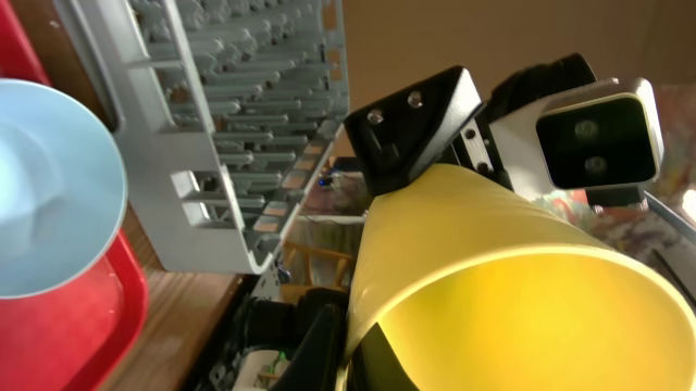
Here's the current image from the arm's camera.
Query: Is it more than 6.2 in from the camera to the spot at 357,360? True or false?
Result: false
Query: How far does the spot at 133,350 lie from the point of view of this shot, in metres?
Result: 0.328 m
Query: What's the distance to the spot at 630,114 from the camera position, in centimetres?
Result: 14.4 cm
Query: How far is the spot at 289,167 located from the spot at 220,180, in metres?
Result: 0.216 m
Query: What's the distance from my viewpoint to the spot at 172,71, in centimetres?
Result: 25.2 cm
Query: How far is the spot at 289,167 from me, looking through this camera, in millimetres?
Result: 505 mm
